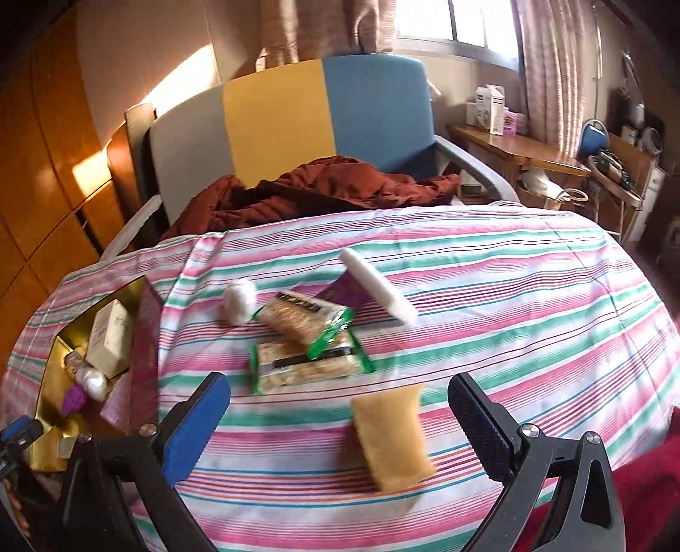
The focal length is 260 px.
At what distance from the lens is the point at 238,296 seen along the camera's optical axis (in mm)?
281

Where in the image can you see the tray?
(47, 370)

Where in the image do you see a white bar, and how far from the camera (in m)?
(378, 287), 0.250 m

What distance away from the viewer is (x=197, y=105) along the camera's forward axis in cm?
69.0

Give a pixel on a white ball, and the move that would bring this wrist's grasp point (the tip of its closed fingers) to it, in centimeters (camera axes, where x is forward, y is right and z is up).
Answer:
(240,302), offset (14.8, -11.1, 3.1)

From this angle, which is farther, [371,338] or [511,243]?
[511,243]

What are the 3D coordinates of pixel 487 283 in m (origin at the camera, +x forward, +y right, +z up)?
(0.297, 0.191, 0.017)

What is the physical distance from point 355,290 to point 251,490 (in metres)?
0.219

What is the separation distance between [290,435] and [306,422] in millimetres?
18

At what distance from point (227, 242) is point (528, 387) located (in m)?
0.481

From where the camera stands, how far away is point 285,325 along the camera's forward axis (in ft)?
0.833

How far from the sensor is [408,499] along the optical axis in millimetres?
151

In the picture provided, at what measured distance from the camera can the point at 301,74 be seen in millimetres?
663

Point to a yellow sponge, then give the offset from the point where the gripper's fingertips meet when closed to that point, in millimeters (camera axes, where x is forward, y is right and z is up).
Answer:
(393, 435), offset (22, 34, -54)

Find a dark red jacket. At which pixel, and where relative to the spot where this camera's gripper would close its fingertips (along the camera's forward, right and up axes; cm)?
[306,191], offset (37.8, -6.8, 25.5)

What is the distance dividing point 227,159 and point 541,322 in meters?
1.024

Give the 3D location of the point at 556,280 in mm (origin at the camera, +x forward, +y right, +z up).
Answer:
(284, 320, 24)

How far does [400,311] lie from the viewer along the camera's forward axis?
0.793ft

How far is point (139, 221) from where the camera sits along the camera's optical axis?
0.742m

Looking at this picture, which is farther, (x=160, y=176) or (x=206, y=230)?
(x=160, y=176)

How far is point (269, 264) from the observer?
1.200ft

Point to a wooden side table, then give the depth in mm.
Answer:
[523,153], 644 mm

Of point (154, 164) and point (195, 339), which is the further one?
point (154, 164)
